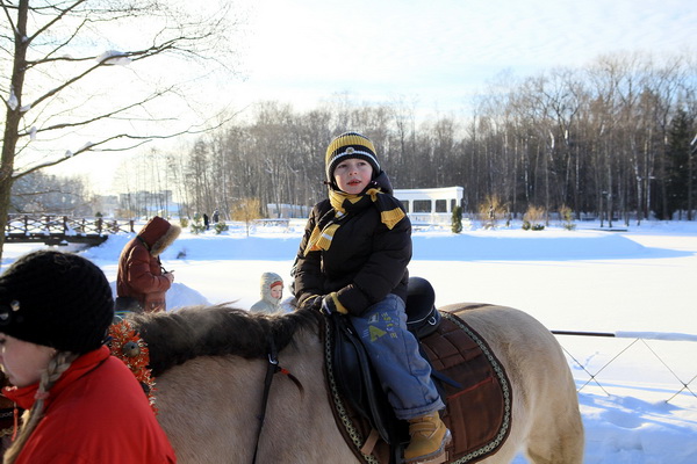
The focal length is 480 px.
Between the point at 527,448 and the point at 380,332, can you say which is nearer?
the point at 380,332

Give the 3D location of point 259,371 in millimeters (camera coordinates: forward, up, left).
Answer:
(1904, -558, 354)

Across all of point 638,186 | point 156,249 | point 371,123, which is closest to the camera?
point 156,249

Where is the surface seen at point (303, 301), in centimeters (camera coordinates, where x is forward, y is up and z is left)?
(258, -37, 24)

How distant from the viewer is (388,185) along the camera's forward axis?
8.83 feet

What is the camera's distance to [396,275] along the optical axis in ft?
7.88

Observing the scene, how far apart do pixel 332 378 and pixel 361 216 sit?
843mm

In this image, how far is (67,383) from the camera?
3.52 ft

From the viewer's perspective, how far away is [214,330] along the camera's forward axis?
1835mm

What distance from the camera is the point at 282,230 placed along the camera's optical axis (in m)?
30.3

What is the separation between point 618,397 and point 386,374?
14.1 feet

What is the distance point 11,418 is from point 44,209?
749 centimetres

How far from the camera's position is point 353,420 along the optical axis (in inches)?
80.6

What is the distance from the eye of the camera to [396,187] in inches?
2207

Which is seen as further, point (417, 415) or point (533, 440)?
point (533, 440)

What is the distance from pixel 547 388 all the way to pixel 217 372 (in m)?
2.26

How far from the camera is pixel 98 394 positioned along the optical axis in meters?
1.04

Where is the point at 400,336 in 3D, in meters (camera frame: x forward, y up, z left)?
(2.23, -0.49, -0.24)

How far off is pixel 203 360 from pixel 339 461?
70cm

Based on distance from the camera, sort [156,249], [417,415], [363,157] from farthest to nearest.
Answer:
1. [156,249]
2. [363,157]
3. [417,415]

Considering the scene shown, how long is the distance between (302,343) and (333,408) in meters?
0.31

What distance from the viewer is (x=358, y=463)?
2.04 meters

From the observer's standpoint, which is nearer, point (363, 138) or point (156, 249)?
point (363, 138)
